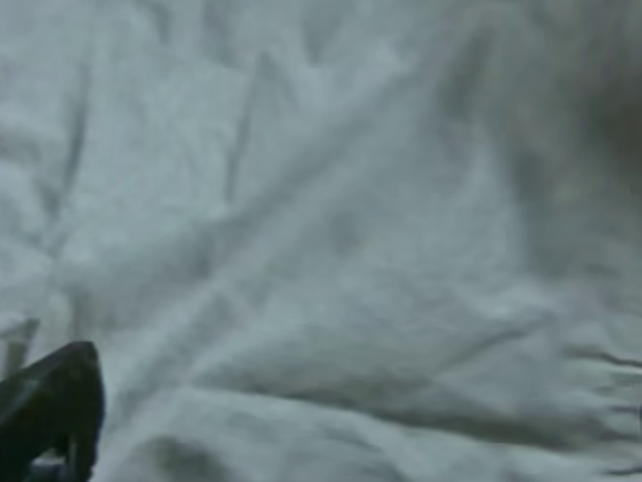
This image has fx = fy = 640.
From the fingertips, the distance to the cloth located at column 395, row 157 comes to 15 cm.
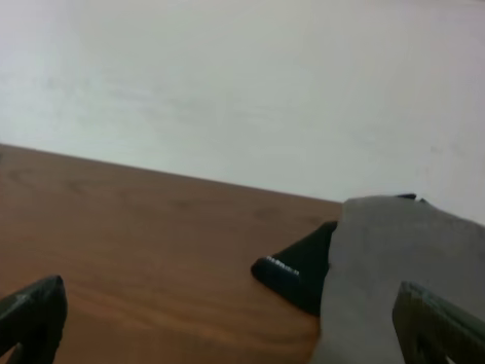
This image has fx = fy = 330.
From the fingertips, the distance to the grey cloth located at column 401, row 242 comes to 42 cm.
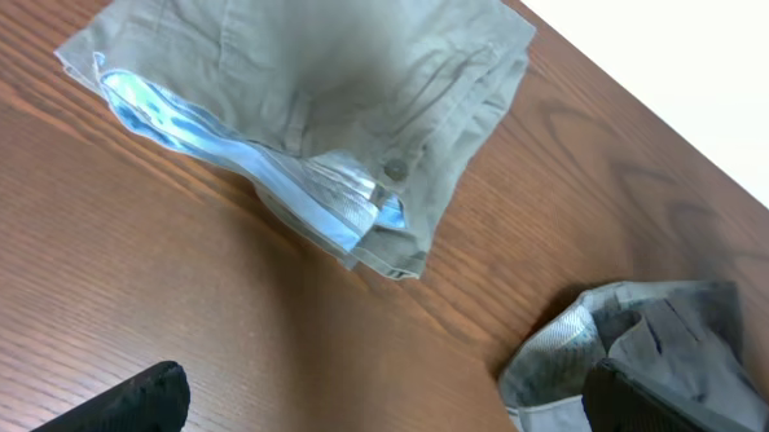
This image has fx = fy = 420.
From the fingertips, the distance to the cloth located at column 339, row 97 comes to 26 cm.
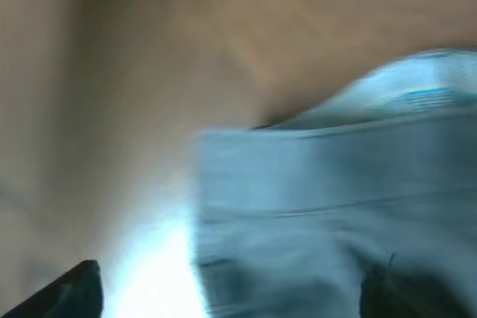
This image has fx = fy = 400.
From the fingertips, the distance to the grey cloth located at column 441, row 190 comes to 13 cm.
